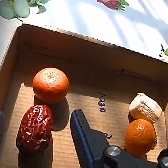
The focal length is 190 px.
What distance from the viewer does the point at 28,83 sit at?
7.19 inches

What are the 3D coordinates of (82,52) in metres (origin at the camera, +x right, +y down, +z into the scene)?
(-0.001, -0.033, 0.201)

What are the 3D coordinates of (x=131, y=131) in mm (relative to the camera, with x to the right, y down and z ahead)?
(46, 44, 173)

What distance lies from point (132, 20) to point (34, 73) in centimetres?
20.4

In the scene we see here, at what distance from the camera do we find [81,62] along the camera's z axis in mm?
212

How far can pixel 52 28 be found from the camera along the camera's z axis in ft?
0.586

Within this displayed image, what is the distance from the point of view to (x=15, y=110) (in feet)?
0.542

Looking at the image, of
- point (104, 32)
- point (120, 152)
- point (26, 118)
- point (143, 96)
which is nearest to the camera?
point (120, 152)

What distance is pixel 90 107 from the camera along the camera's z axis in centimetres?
19.5

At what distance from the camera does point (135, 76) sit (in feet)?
0.770

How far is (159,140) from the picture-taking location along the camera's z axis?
210 millimetres

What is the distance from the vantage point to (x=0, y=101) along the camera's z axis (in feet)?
0.500

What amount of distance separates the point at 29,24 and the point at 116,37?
0.461 ft

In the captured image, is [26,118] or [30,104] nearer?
[26,118]

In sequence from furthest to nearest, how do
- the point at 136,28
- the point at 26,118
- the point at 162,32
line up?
1. the point at 162,32
2. the point at 136,28
3. the point at 26,118

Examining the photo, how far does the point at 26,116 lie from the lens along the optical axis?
0.147m

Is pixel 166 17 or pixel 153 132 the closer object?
pixel 153 132

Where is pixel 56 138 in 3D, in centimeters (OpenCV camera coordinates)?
(-2.3, 5.0, 16.8)

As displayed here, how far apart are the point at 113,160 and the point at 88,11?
245 millimetres

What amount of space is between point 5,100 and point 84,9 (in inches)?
7.34

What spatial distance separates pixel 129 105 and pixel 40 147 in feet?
0.381

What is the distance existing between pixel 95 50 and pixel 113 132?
0.086 meters

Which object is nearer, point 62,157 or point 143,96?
point 62,157
